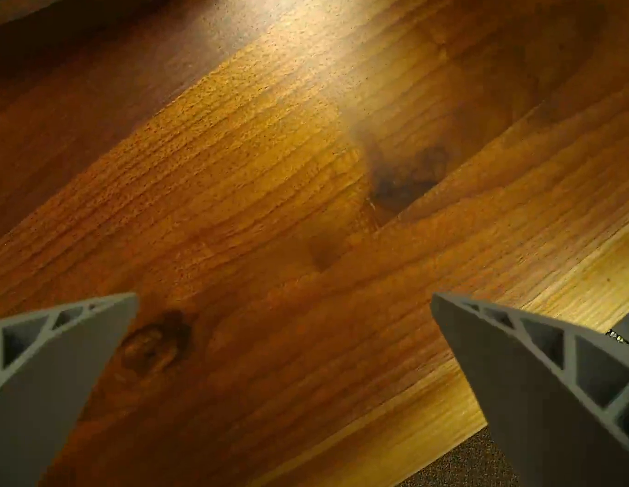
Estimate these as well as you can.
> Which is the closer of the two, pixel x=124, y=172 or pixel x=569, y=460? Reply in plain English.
Pixel x=569, y=460 is closer to the camera.
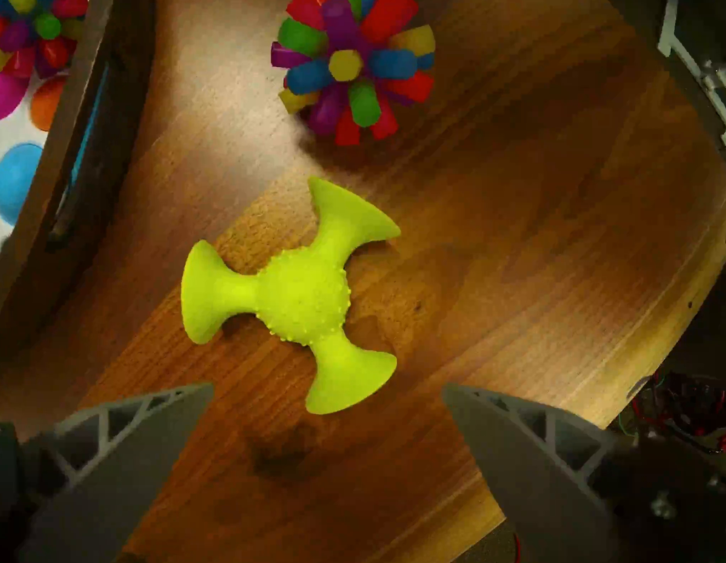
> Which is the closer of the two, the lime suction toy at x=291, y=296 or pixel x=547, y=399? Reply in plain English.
The lime suction toy at x=291, y=296 is closer to the camera.
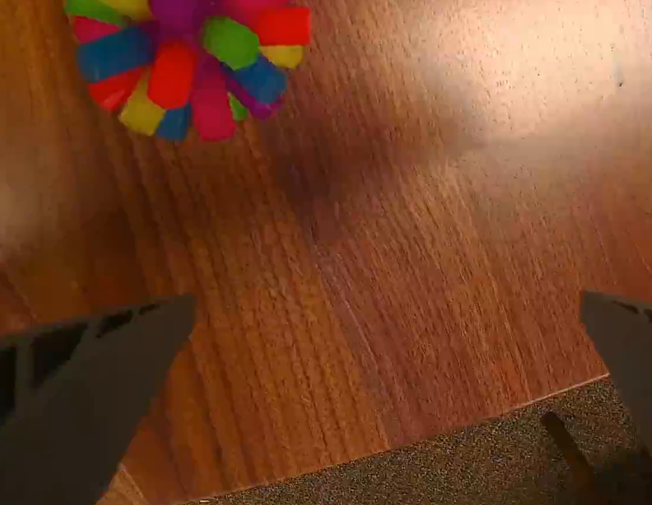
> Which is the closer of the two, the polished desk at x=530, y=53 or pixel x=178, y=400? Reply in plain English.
The polished desk at x=530, y=53 is closer to the camera.
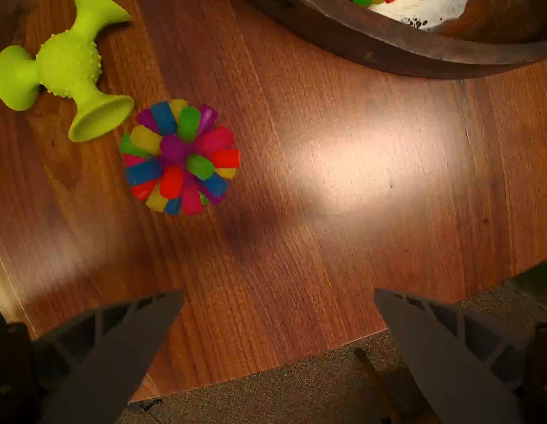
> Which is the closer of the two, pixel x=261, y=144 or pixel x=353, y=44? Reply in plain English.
Pixel x=353, y=44 is closer to the camera.
